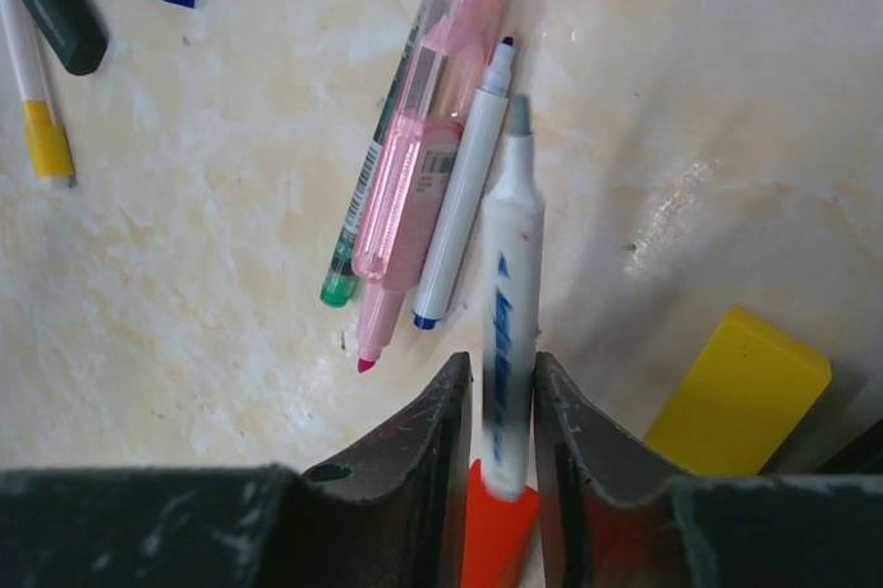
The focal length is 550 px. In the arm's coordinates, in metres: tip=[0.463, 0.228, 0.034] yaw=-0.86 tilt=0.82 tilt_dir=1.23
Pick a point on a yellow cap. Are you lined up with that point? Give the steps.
Yellow cap: pixel (46, 137)
Going straight down, the gripper lands at: (526, 349)
Offset right in the picture ≈ -0.250 m
Offset up in the picture ≈ 0.069 m
Picture right, in the arm's axes = (cos(yaw), sin(yaw)) = (cos(-0.86), sin(-0.86)) = (0.652, -0.758)
Picture up, in the arm's axes = (-sin(yaw), cos(yaw)) = (0.758, 0.652)
Move = offset right * picture right + offset up * picture up = -0.250 * (0.652, -0.758) + 0.069 * (0.758, 0.652) = (-0.111, 0.234) m
New position = tip + move = (0.463, 0.228) + (-0.111, 0.234) = (0.352, 0.462) m
Length of the move = sqrt((-0.111)^2 + 0.234^2) = 0.259 m
Lined up (within 0.02 m)? 0.259 >= 0.02, so no
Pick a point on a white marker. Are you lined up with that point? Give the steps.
White marker: pixel (490, 99)
Going straight down, the gripper lands at: (526, 349)
Offset right in the picture ≈ -0.005 m
Offset up in the picture ≈ 0.068 m
Picture right, in the arm's axes = (cos(yaw), sin(yaw)) = (cos(-0.86), sin(-0.86)) = (0.652, -0.758)
Picture up, in the arm's axes = (-sin(yaw), cos(yaw)) = (0.758, 0.652)
Move = offset right * picture right + offset up * picture up = -0.005 * (0.652, -0.758) + 0.068 * (0.758, 0.652) = (0.048, 0.048) m
New position = tip + move = (0.463, 0.228) + (0.048, 0.048) = (0.511, 0.276) m
Length of the move = sqrt(0.048^2 + 0.048^2) = 0.068 m
Lined up (within 0.02 m)? 0.068 >= 0.02, so no
